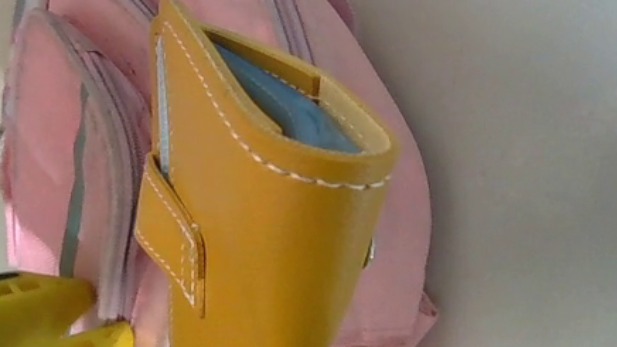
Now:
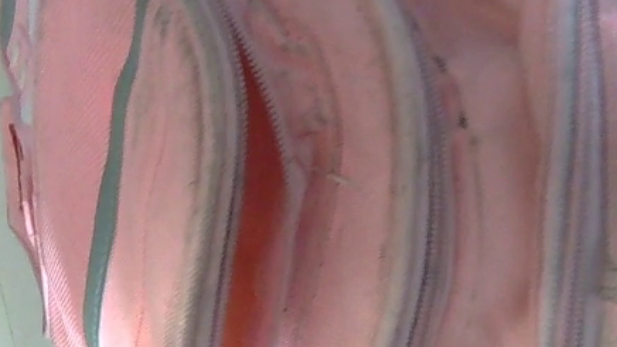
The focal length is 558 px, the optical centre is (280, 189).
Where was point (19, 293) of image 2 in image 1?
hidden
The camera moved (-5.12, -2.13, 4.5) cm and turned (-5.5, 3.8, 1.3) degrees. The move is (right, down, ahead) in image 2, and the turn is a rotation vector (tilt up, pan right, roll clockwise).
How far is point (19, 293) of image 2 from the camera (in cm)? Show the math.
Same point in image 1: hidden, so can't triangulate
Depth by eye ≈ 70.6 cm
